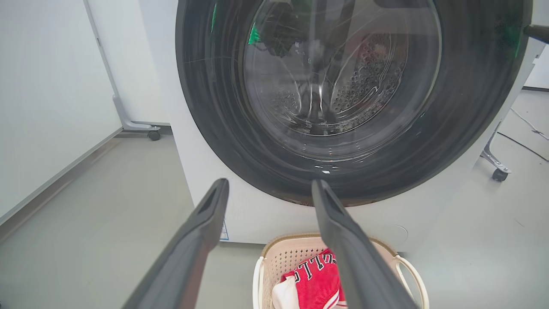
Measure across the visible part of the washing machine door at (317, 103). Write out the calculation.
Physical span: about 44.6 cm
Edge pixels: (186, 103), (499, 103)
Span in the image = 499 - 186 = 313 px
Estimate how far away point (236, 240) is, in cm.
57.1
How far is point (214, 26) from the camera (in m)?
0.28
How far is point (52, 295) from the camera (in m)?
0.47
